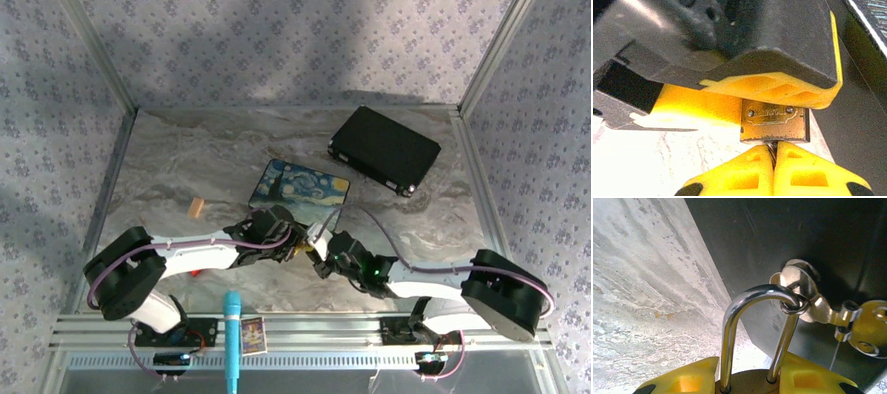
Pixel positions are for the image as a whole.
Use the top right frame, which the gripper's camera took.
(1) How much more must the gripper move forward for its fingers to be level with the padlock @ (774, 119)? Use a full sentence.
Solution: The forward distance from the fingertips along the approach axis to the padlock @ (774, 119) is 0.7 centimetres.
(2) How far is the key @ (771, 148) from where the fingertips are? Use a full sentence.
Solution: Right now, the key @ (771, 148) is 0.7 centimetres from the gripper tips.
